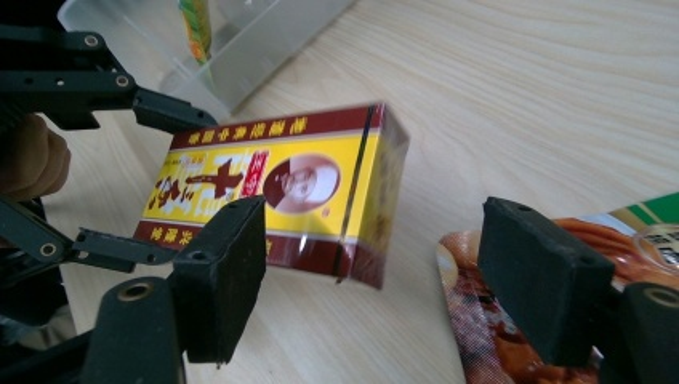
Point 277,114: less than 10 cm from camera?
no
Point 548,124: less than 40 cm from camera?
yes
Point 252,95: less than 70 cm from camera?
yes
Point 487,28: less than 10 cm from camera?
no
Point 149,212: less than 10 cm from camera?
no
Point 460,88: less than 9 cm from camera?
no
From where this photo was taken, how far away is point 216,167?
14.8 cm from the camera.
